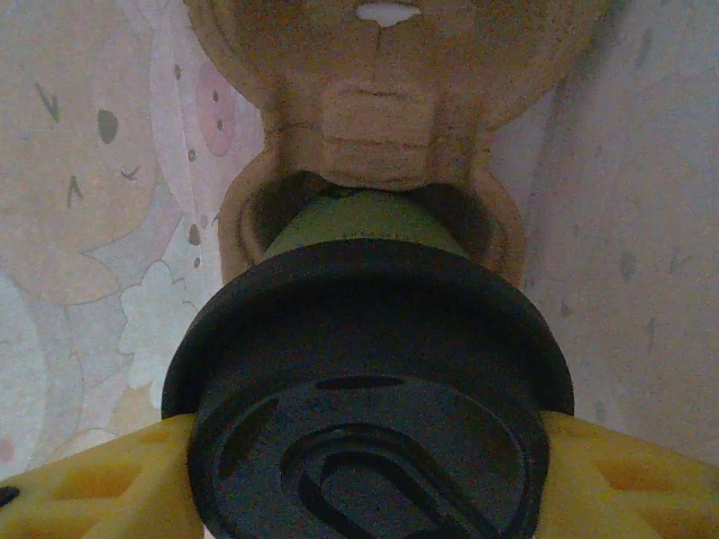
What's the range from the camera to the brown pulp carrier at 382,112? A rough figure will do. About 120 mm.
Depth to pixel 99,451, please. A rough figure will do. About 74 mm.
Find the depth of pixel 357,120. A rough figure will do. About 121 mm.
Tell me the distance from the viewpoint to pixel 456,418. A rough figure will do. About 71 mm.
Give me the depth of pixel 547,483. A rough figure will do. About 78 mm.
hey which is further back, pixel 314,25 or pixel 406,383 Pixel 314,25.
